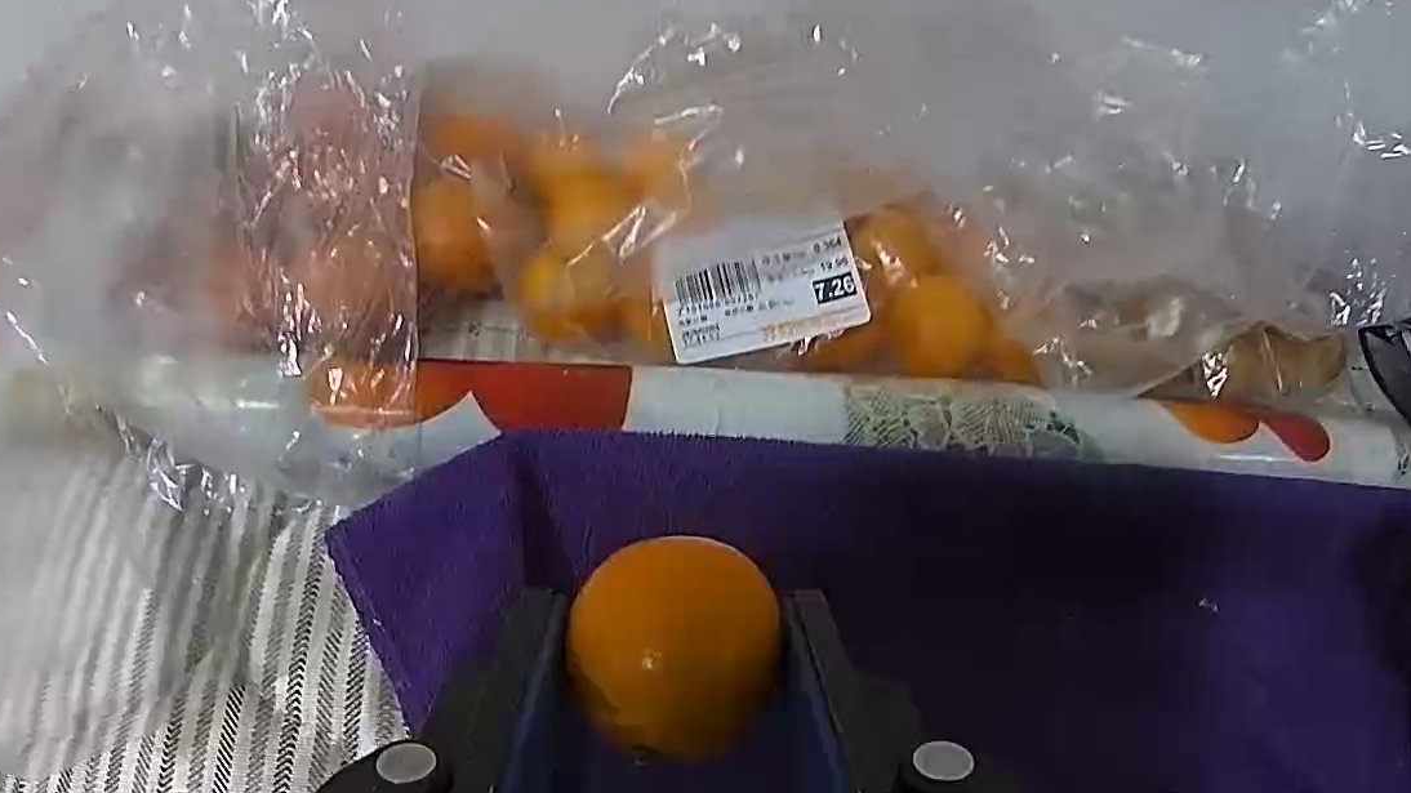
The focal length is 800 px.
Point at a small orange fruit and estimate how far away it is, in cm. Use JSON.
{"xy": [672, 638], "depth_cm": 10.1}
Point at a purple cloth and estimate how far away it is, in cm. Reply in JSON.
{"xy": [1136, 613], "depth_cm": 18.4}
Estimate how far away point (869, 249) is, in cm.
22.0
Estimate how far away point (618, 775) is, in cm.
15.1
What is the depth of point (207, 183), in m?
0.18
